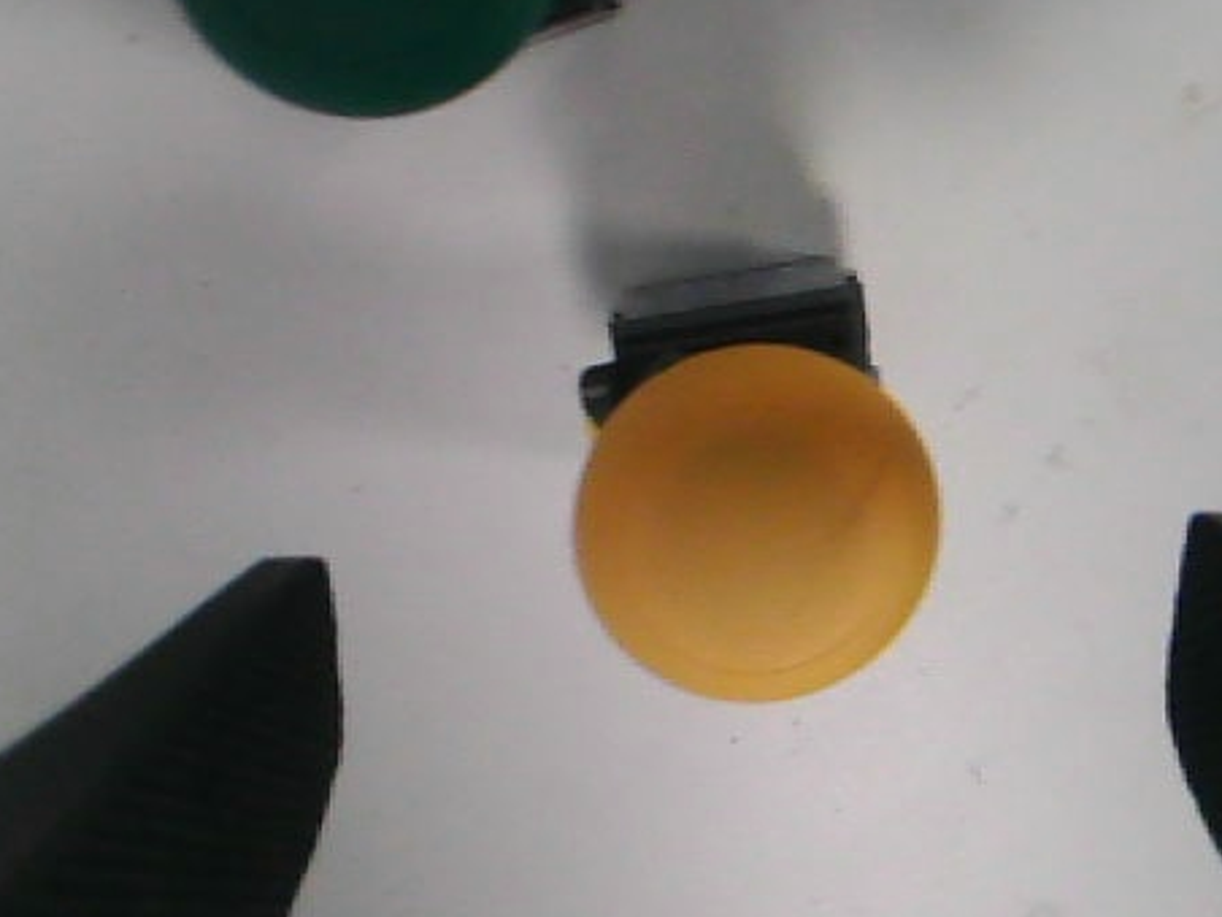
the round yellow-capped push button seen at (758, 515) - width (meters): 0.040
